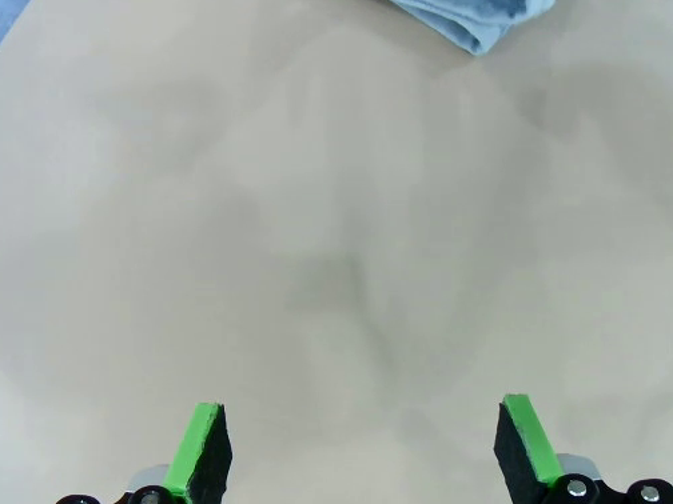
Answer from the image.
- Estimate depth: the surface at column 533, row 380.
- 27.1 cm
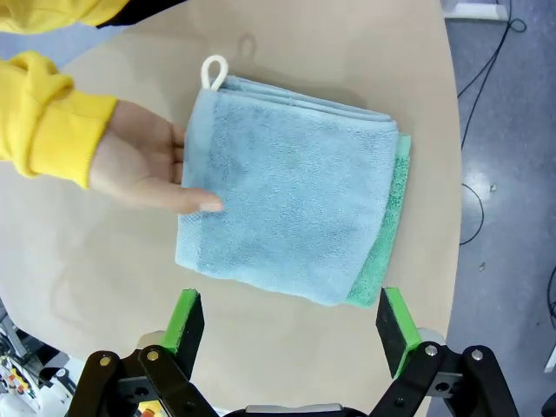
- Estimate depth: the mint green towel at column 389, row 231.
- 26.7 cm
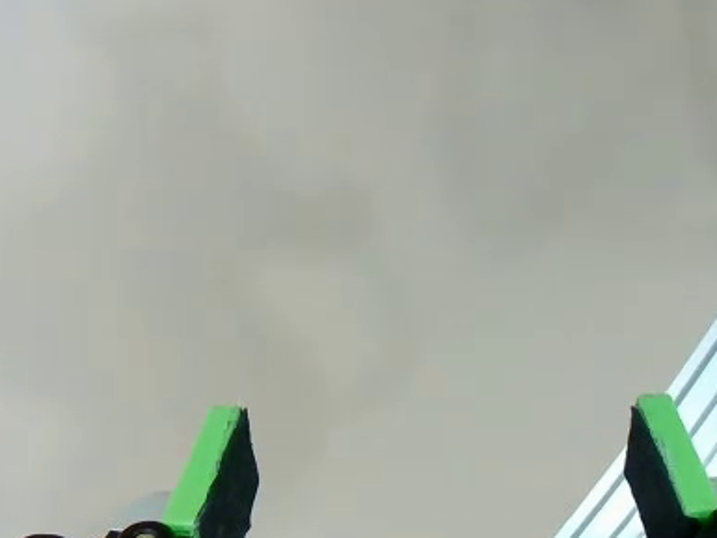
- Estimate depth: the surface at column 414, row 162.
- 36.7 cm
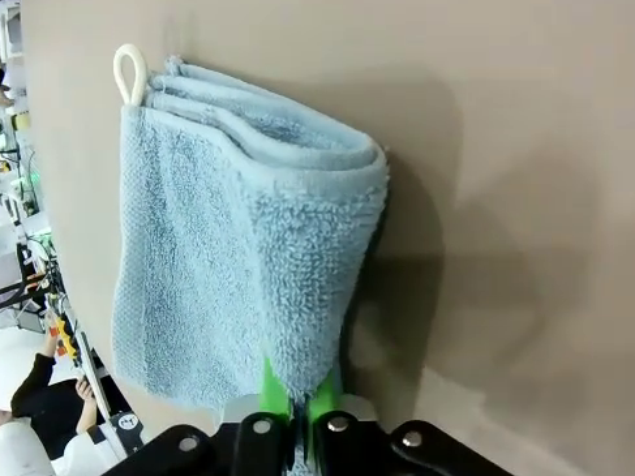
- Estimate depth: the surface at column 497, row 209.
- 10.9 cm
